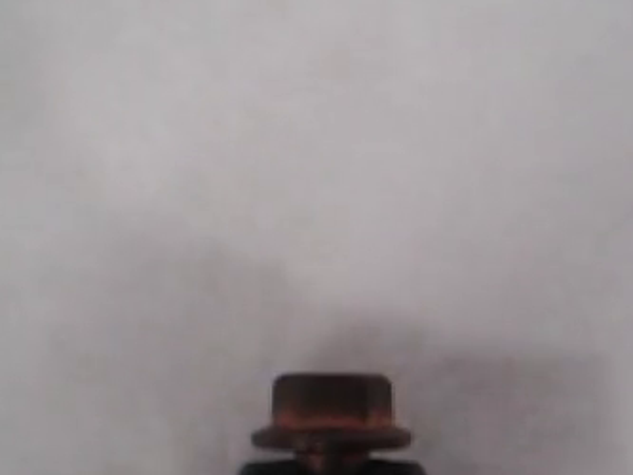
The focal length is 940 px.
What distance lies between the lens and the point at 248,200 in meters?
0.13

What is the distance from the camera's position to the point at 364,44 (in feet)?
0.46

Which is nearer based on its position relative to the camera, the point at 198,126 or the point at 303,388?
the point at 303,388

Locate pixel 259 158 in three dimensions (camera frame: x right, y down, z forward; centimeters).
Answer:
(-0.8, -1.1, 13.4)

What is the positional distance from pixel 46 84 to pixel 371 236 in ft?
0.16

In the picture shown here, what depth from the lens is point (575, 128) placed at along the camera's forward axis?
0.475 feet

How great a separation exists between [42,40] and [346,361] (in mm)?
61

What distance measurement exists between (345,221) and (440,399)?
0.095ft

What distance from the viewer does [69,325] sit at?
125 millimetres

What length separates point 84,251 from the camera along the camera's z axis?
0.13m

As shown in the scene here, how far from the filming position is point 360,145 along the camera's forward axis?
0.450ft

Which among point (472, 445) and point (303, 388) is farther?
point (472, 445)

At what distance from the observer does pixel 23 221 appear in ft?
0.41

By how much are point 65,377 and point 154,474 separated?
18mm

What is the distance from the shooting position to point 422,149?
13.9 centimetres

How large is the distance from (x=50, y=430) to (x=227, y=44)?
2.31 inches

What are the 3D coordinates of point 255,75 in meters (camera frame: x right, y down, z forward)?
(-0.009, -0.023, 0.136)

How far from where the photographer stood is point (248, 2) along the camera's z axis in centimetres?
13.7

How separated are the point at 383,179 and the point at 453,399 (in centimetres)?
3.4

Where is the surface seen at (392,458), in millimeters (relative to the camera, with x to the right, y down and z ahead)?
(11, 31, 130)

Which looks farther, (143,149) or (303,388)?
(143,149)
